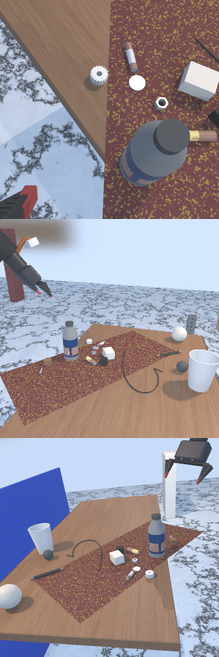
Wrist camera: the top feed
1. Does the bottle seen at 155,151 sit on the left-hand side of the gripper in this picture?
No.
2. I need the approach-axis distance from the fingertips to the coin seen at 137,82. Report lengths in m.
~0.300 meters.
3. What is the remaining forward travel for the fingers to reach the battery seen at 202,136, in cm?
~25.6 centimeters.
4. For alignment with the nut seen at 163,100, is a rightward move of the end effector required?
Yes.
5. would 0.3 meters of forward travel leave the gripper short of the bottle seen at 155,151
No.
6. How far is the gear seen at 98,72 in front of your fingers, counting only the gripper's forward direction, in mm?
~294 millimeters.
